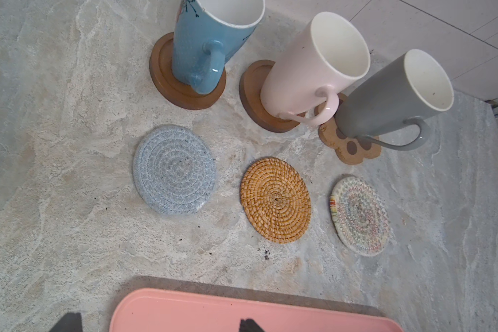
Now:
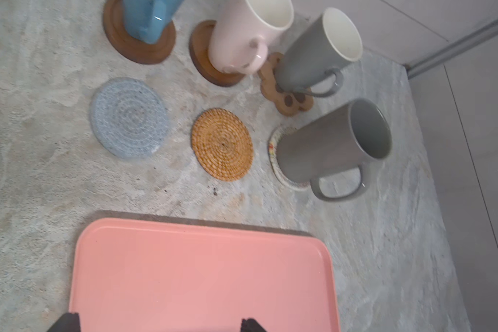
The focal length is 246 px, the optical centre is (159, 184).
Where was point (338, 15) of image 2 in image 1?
[424, 59]
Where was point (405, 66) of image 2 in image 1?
[491, 102]
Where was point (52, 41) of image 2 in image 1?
[98, 88]
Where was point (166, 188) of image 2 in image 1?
[211, 251]
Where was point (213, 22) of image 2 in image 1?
[268, 63]
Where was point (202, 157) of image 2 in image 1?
[253, 214]
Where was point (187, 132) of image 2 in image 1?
[235, 185]
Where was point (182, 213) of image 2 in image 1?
[229, 281]
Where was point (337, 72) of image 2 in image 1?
[420, 123]
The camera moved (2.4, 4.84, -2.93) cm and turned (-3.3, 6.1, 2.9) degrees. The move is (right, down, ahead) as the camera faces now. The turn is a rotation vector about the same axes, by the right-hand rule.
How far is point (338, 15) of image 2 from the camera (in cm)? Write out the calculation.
Same point in image 1: (424, 59)
Lens distortion: small, but non-square pixels can throw off triangulation
Depth ≈ 36.7 cm
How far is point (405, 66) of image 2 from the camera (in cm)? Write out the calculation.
Same point in image 1: (491, 102)
Lens distortion: small, but non-square pixels can throw off triangulation
Depth ≈ 67.2 cm
